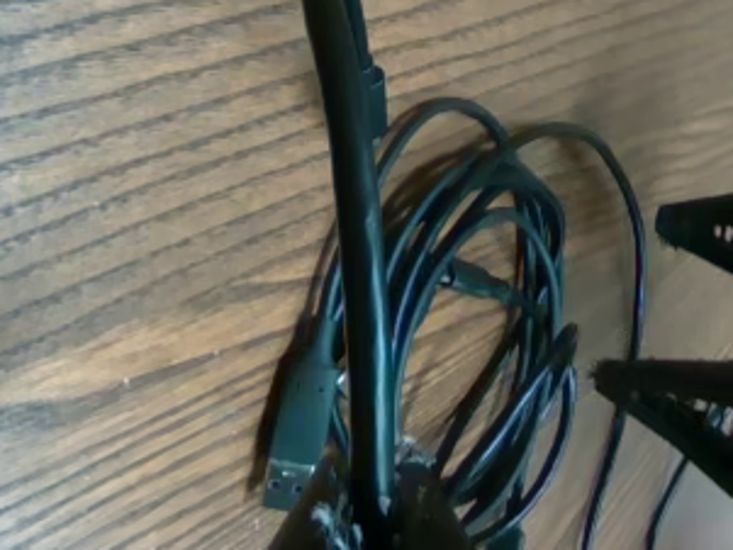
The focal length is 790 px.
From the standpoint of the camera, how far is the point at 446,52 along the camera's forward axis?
0.238 meters

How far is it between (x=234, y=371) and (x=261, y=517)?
0.043 m

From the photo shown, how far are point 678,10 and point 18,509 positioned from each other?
0.356m

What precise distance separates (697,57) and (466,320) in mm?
234

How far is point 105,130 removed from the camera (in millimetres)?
157

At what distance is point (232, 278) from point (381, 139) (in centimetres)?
6.1

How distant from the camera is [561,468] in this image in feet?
1.159

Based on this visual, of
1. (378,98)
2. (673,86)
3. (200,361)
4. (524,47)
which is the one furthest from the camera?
(673,86)

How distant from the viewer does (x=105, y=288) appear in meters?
0.164

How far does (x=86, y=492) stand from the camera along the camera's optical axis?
0.554 feet

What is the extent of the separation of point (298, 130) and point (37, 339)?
0.079 m

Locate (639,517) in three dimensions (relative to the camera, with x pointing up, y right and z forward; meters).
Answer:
(-0.134, 0.151, 0.445)

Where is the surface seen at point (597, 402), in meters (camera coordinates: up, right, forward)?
(-0.059, 0.108, 0.373)

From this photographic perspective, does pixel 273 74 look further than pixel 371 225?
Yes

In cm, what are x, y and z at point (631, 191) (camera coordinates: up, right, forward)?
(3.8, 11.9, 35.2)

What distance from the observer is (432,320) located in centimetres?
25.6

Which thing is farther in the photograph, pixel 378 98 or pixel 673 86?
pixel 673 86

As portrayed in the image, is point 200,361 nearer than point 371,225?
No

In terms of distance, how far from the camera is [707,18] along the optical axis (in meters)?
0.407

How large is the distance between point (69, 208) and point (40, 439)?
46 millimetres

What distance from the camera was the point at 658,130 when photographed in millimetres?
380

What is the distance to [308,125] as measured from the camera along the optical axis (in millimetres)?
199

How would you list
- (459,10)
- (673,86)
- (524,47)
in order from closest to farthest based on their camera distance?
(459,10) < (524,47) < (673,86)
